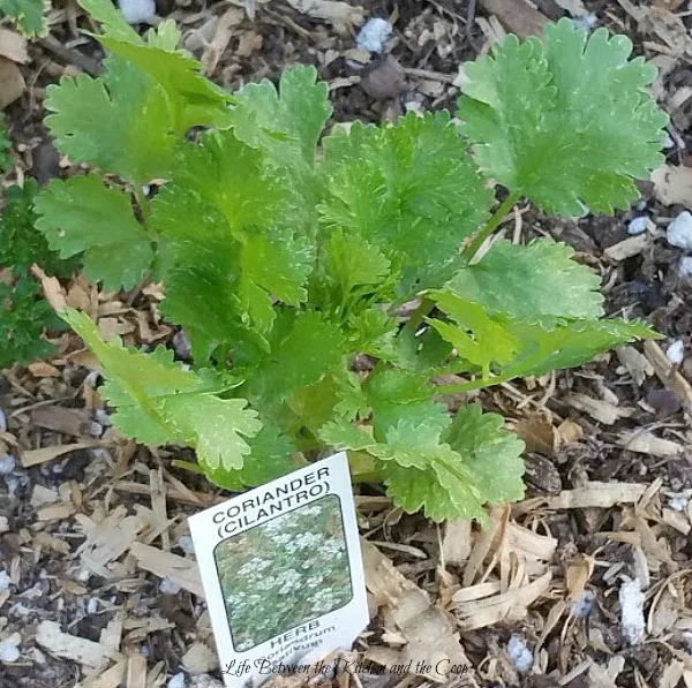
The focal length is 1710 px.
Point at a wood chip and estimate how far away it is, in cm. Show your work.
Pixel: (412, 620)
Endpoints: (361, 541), (469, 687)
Apparent size = √((469 - 361)² + (687 - 541)²) = 182 px
Actual size ≈ 3.2 cm
Distance = focal length · actual size / apparent size = 1710 · 3.2 / 182 = 30.1 cm
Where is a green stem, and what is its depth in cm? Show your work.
Pixel: (490, 226)
Endpoints: (465, 258), (518, 191)
Apparent size = √((518 - 465)² + (258 - 191)²) = 85 px
Actual size ≈ 1.5 cm
Distance = focal length · actual size / apparent size = 1710 · 1.5 / 85 = 30.2 cm
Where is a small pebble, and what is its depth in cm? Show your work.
Pixel: (632, 611)
Endpoints: (630, 581), (634, 644)
Apparent size = √((634 - 630)² + (644 - 581)²) = 63 px
Actual size ≈ 1.1 cm
Distance = focal length · actual size / apparent size = 1710 · 1.1 / 63 = 29.9 cm
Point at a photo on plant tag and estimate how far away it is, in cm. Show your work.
Pixel: (284, 572)
Endpoints: (228, 625), (341, 516)
Apparent size = √((341 - 228)² + (625 - 516)²) = 157 px
Actual size ≈ 2.5 cm
Distance = focal length · actual size / apparent size = 1710 · 2.5 / 157 = 27.2 cm
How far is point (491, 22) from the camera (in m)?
0.348
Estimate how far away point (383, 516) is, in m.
0.306
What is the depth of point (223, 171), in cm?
25.9
